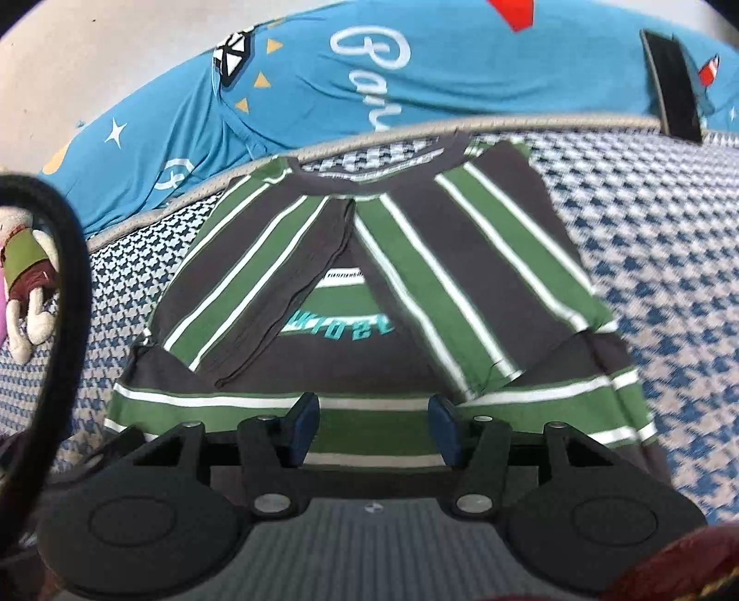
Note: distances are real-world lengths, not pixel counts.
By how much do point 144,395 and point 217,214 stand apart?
0.173 metres

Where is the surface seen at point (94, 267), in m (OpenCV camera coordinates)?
(-0.390, -0.074, 0.367)

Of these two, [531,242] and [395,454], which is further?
[531,242]

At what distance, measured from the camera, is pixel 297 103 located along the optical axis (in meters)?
0.330

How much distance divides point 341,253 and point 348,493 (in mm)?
163

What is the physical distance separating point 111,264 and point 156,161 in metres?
0.150

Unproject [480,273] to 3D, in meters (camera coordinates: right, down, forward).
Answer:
(0.069, -0.030, 0.212)

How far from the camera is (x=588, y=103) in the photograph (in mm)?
296

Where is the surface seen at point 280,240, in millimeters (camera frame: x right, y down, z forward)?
(-73, -64, 263)

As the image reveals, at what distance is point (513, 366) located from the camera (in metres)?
0.176

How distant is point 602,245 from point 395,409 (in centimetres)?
18.8

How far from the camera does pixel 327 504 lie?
0.056m

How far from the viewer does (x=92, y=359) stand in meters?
0.269

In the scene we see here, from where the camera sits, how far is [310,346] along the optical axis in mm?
214

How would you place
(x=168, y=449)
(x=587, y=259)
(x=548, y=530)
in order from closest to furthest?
(x=548, y=530), (x=168, y=449), (x=587, y=259)

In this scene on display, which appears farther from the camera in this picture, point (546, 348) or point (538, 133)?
point (538, 133)

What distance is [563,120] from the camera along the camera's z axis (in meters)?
0.299

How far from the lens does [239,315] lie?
0.239 meters

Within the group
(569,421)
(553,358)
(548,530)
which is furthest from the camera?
(553,358)

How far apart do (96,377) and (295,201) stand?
25.8 cm

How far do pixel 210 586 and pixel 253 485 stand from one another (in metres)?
0.027

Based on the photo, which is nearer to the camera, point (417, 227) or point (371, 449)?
point (371, 449)

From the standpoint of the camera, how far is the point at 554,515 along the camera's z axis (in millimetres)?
48
